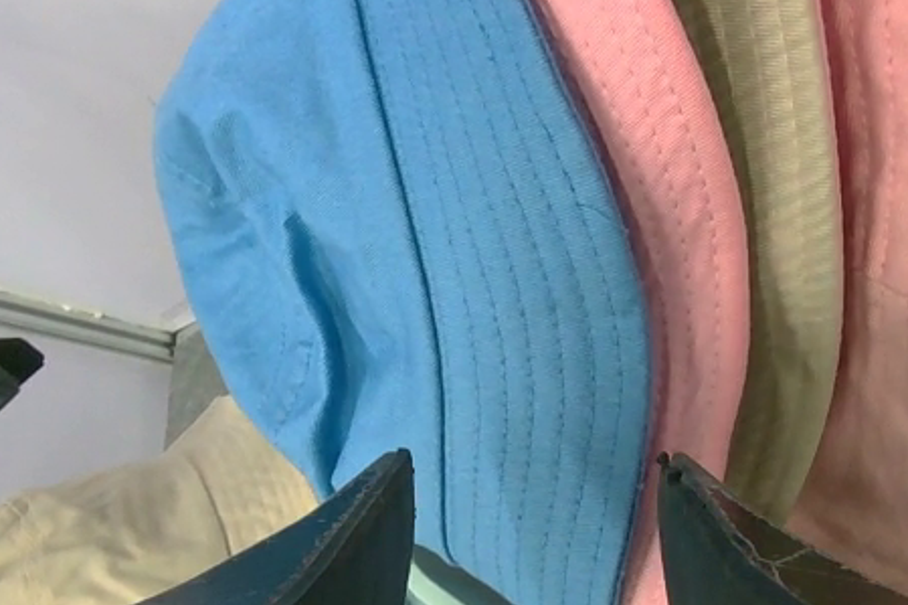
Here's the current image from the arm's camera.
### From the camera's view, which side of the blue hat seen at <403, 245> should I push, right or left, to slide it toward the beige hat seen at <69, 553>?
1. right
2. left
1

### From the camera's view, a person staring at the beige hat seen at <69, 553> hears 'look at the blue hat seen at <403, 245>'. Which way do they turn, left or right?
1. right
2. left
1

